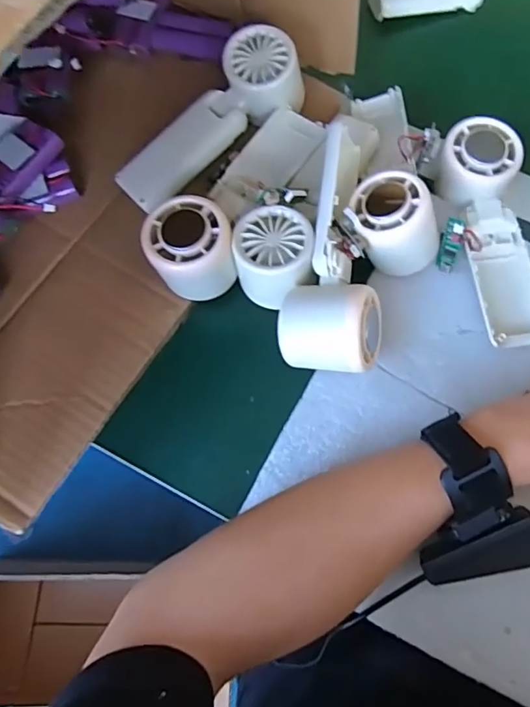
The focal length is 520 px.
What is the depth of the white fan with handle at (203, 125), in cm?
40.7
